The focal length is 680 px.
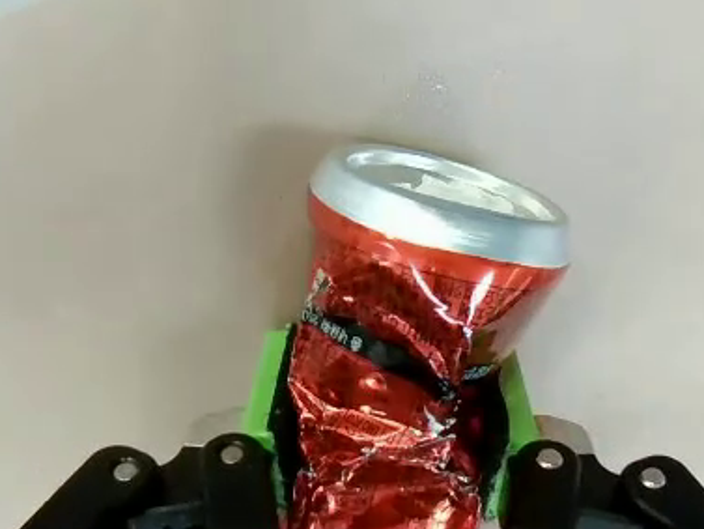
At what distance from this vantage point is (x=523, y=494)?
9.9cm

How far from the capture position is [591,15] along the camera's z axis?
0.451ft

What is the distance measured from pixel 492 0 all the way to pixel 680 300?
9.7 centimetres

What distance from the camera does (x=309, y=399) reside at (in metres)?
0.125

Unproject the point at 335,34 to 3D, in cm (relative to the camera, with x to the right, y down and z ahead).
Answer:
(-0.3, -4.7, 13.3)

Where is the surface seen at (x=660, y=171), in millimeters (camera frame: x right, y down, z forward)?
(76, -22, 155)

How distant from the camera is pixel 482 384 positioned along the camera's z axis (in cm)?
13.3

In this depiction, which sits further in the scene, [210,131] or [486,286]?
[210,131]

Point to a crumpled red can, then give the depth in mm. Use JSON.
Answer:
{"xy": [408, 387], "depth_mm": 122}

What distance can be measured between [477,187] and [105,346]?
9.3cm

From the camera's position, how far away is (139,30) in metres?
0.128

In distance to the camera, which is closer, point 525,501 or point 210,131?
point 525,501

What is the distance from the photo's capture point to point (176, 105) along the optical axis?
0.135m

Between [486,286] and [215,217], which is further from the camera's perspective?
[215,217]

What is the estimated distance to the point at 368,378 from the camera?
4.80 inches

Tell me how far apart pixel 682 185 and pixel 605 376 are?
56mm

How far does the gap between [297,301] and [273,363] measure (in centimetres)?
2.6

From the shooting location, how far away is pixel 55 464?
166mm
